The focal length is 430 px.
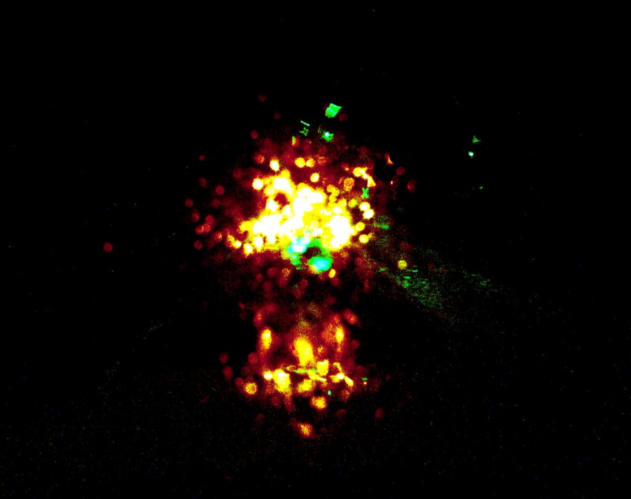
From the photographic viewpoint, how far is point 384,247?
12437mm

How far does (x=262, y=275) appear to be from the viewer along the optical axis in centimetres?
863

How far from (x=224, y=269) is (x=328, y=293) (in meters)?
2.90

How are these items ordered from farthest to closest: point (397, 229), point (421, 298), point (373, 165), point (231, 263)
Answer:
1. point (373, 165)
2. point (397, 229)
3. point (231, 263)
4. point (421, 298)

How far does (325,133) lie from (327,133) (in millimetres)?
338

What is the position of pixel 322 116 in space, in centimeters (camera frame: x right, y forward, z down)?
(96, 5497, -1682)

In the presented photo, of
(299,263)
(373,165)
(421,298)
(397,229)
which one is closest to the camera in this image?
(421,298)

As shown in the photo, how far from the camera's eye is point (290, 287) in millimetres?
8121

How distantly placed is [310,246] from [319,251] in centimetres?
19

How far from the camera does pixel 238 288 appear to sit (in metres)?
7.68

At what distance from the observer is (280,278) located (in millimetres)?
8183

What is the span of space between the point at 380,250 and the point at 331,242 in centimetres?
414

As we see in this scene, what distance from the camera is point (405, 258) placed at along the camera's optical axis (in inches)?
412

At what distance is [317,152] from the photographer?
173 ft

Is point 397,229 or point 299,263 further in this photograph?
point 397,229

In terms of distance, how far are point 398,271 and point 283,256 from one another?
2.24m

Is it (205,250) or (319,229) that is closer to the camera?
(319,229)

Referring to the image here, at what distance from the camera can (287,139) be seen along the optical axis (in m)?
53.2

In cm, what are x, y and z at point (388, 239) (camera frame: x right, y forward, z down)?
(246, 1491, -34)

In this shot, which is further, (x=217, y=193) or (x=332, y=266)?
(x=217, y=193)

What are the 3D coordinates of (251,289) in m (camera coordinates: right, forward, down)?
(-1.12, 7.63, 0.69)

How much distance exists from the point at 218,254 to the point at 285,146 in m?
42.5

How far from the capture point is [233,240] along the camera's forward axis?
1665 centimetres
